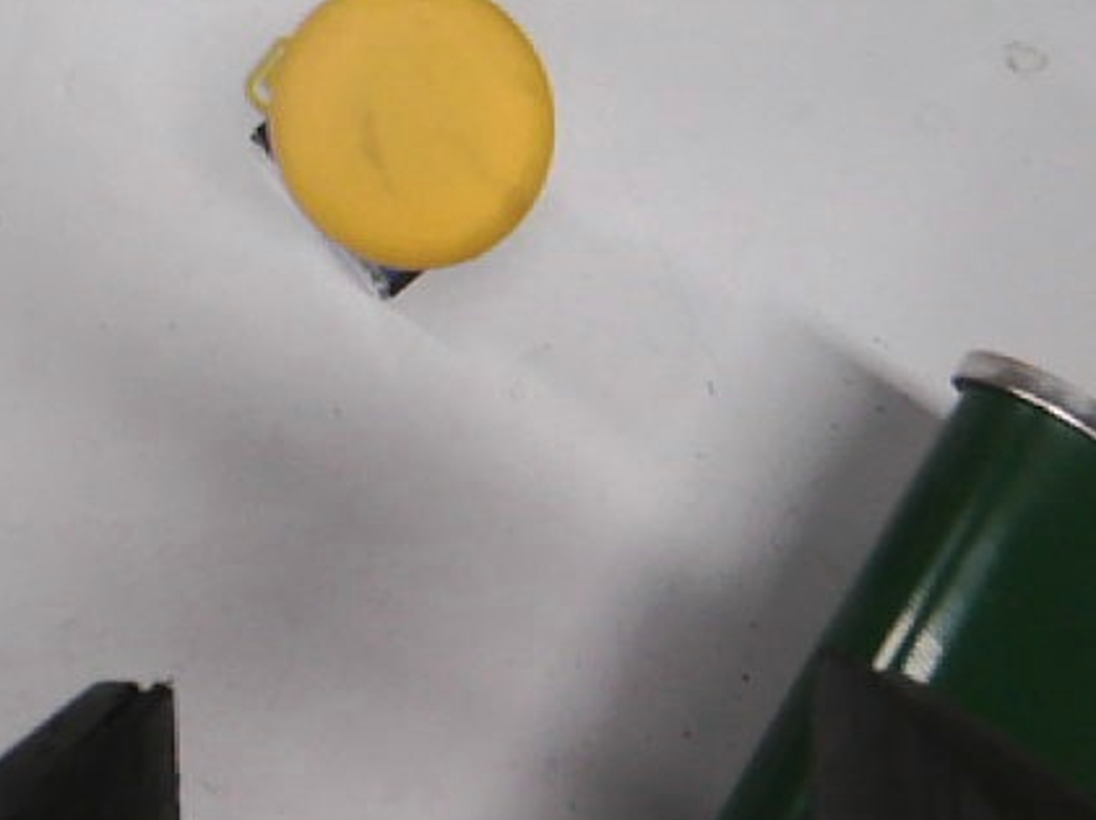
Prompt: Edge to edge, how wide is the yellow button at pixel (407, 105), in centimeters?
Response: Approx. 3.8 centimeters

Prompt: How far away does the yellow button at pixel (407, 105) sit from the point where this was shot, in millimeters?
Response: Approx. 169 millimeters

